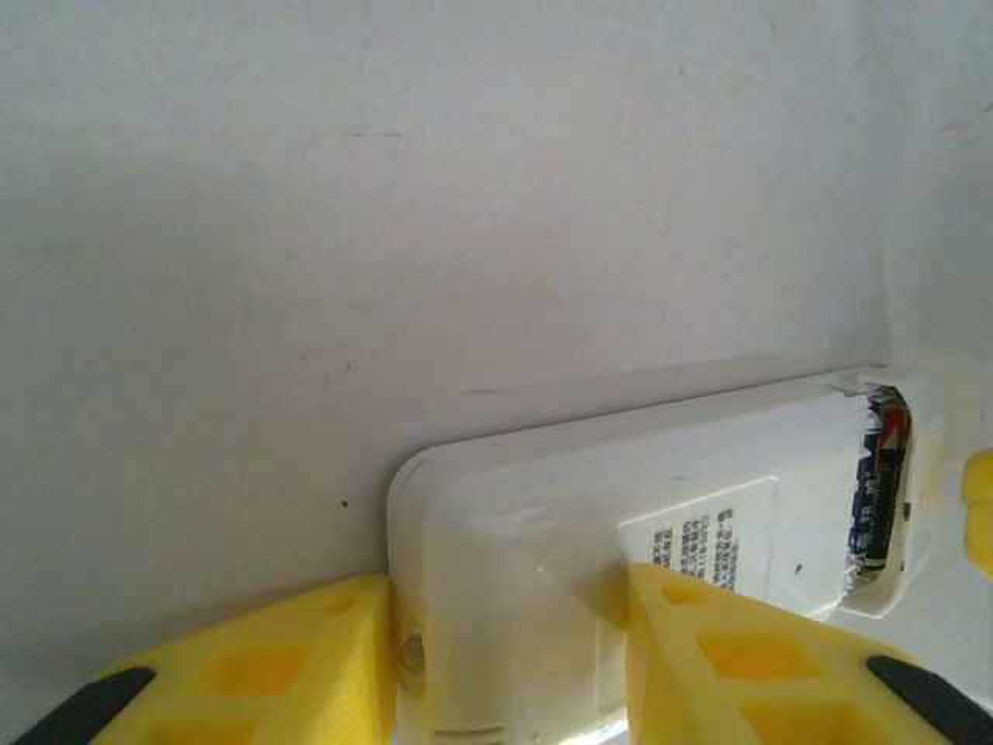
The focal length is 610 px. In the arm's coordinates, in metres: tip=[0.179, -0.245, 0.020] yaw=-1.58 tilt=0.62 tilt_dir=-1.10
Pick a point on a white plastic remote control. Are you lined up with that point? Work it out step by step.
White plastic remote control: at (590, 497)
Where the gripper would land if it went straight down: (507, 598)
Error right in the image ~ 0.008 m
Error up in the image ~ 0.017 m
Image right, in the arm's axes = (cos(yaw), sin(yaw)) = (cos(-1.58), sin(-1.58)) = (-0.009, -1.000)
Image up, in the arm's axes = (-sin(yaw), cos(yaw)) = (1.000, -0.009)
Move = error right * image right + error up * image up = 0.008 * (-0.009, -1.000) + 0.017 * (1.000, -0.009) = (0.017, -0.008) m
Target = tip + move = (0.179, -0.245) + (0.017, -0.008) = (0.196, -0.253) m
Length of the move = sqrt(0.017**2 + (-0.008)**2) = 0.019 m
Lined up (within 0.02 m)? 0.019 < 0.02, so yes
